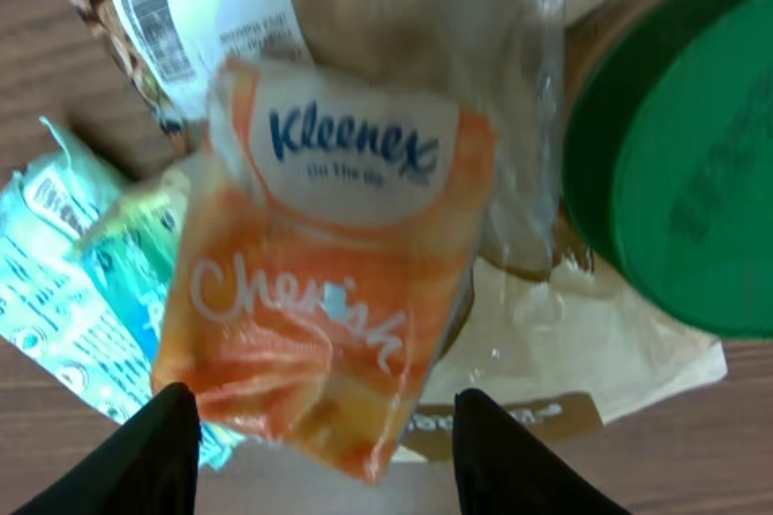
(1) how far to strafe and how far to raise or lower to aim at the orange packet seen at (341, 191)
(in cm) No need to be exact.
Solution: right: 0 cm / up: 4 cm
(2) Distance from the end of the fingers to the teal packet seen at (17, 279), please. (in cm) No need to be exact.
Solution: 13 cm
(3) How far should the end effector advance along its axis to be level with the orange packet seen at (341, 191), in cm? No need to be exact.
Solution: 1 cm
